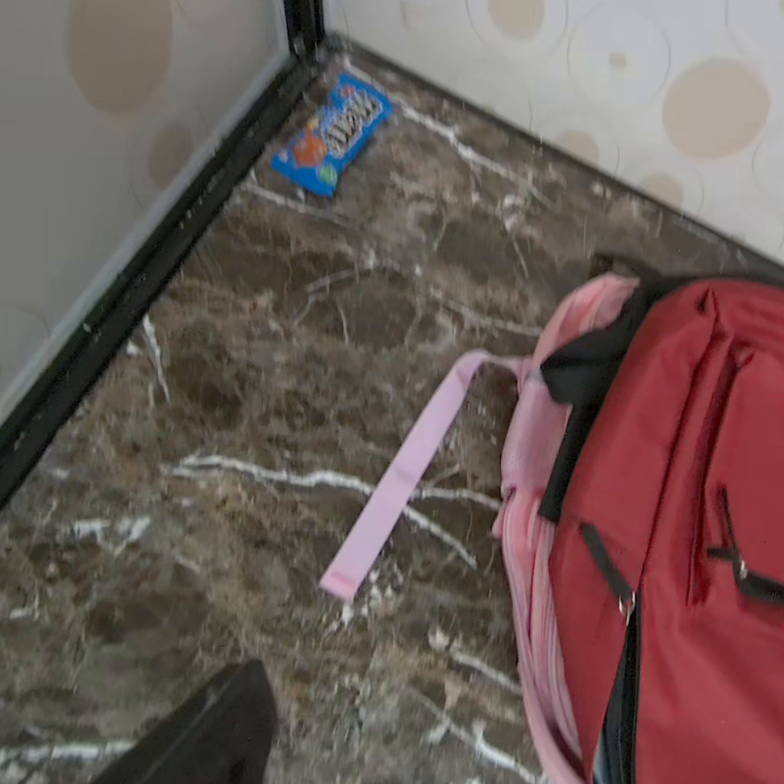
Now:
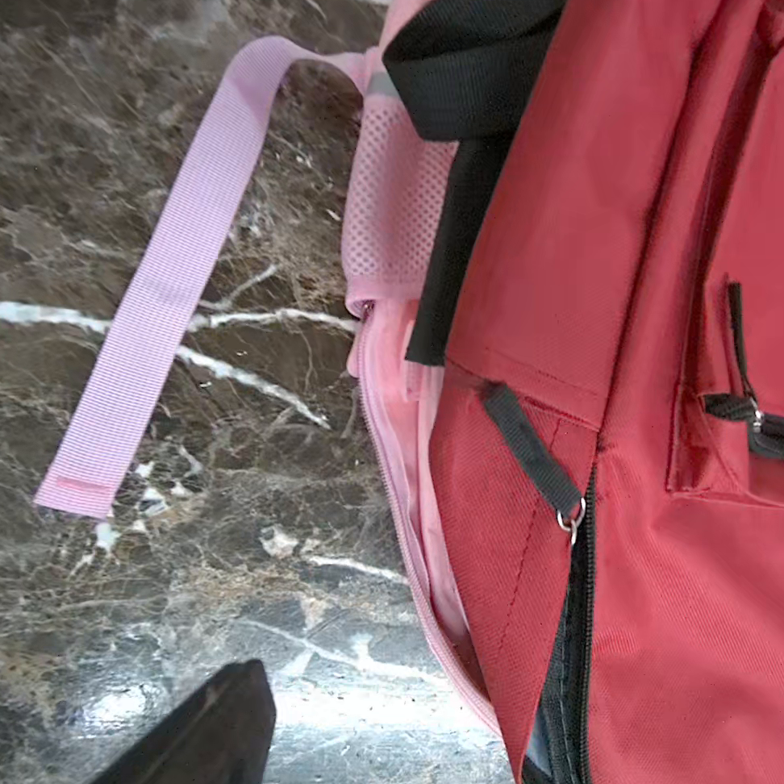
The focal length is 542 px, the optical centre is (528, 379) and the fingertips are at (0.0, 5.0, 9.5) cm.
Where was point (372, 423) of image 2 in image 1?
[507, 562]
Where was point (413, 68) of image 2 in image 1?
[552, 372]
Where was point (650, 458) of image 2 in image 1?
[675, 582]
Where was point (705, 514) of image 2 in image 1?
[714, 630]
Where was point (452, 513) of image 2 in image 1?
[561, 594]
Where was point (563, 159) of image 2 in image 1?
[624, 417]
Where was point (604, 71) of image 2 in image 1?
[645, 378]
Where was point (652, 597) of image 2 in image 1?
[679, 681]
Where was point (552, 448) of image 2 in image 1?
[617, 563]
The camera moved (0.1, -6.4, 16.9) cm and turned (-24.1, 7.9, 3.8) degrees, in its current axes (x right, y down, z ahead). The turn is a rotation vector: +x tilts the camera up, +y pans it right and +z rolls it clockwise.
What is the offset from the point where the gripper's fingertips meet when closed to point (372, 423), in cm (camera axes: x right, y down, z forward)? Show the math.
Same point in image 1: (507, 562)
Lens distortion: small, but non-square pixels can throw off triangulation
Estimated depth ≈ 24.2 cm
Right of the camera ≈ -7.0 cm
Down from the camera ≈ 1.8 cm
Offset = (right, down, depth) - fingertips = (-7.0, 1.8, 24.2) - (0.0, 5.0, 9.5) = (-7.0, -3.2, 14.7) cm
Would closing now pinch that exact spot? no
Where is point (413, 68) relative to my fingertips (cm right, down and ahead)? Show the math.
Same point in image 1: (552, 372)
Lens distortion: small, but non-square pixels can throw off triangulation
Estimated depth ≈ 18.4 cm
Right of the camera ≈ -3.9 cm
Down from the camera ≈ -9.9 cm
Offset = (right, down, depth) - fingertips = (-3.9, -9.9, 18.4) - (0.0, 5.0, 9.5) = (-3.9, -14.9, 8.9) cm
Would closing now pinch that exact spot? no
